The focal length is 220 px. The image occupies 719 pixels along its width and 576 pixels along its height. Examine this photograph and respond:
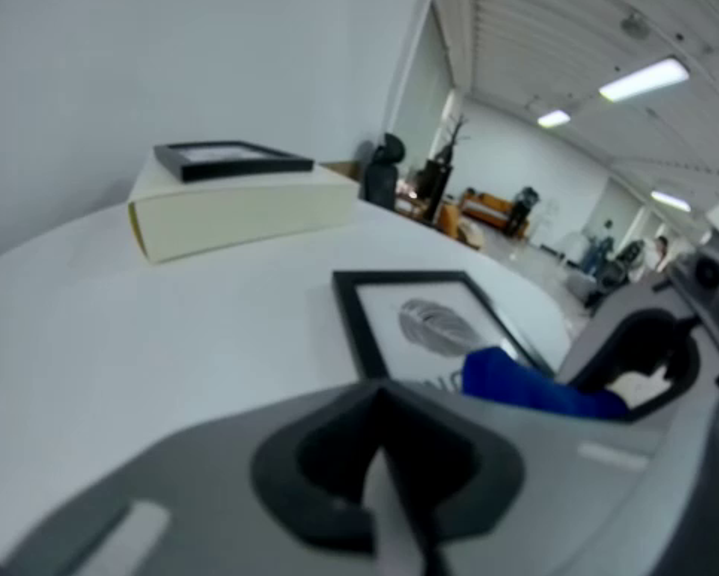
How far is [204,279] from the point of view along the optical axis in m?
0.17

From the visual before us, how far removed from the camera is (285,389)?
118 millimetres

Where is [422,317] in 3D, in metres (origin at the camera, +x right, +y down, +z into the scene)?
(0.049, 0.024, 0.173)

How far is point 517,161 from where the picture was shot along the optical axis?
10.383 feet

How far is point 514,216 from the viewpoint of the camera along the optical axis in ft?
11.07

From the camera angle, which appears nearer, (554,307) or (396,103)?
(554,307)

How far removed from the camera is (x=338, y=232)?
0.899ft

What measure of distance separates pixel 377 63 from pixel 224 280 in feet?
4.04

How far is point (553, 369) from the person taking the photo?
0.14m

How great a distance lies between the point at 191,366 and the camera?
11.2 centimetres

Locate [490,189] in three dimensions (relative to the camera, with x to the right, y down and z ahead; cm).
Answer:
(244.5, -182.5, 356.4)

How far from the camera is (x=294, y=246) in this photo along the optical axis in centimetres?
23.0

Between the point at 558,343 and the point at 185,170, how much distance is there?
391mm

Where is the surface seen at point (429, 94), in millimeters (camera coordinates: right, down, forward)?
(807, -2308, 2050)

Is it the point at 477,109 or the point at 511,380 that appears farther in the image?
the point at 477,109

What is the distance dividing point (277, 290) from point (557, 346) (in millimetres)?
272

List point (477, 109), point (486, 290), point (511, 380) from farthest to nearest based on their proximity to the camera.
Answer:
point (477, 109) → point (486, 290) → point (511, 380)

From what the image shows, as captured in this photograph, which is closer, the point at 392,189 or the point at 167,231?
the point at 167,231

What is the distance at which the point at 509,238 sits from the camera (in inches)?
134.10

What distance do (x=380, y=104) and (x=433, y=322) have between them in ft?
4.40

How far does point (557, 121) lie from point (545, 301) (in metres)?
4.35

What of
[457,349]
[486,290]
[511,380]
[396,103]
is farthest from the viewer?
[396,103]

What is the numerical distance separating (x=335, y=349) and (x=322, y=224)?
173mm
